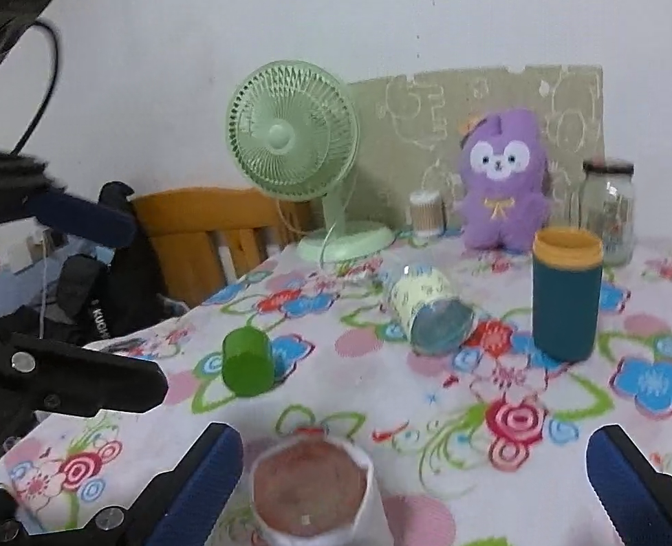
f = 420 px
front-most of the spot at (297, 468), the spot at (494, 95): the spot at (297, 468)
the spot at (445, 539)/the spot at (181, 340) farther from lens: the spot at (181, 340)
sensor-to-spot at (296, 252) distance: 29.9 in
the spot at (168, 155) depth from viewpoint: 40.5 in
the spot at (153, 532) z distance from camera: 2.6 in
